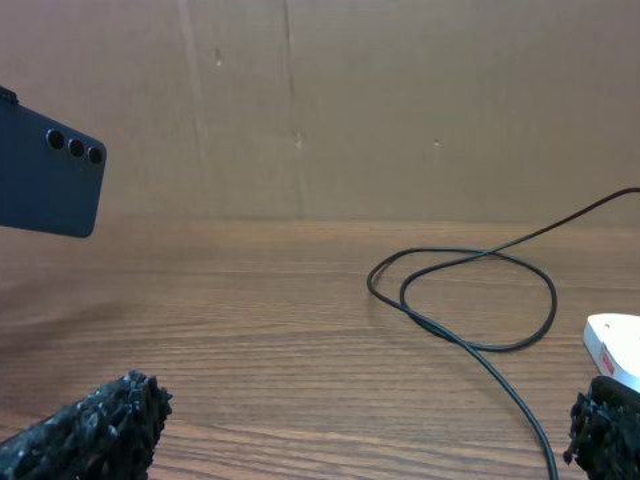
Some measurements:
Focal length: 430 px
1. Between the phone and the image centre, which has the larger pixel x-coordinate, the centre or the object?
The centre
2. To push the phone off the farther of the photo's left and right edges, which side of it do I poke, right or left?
Left
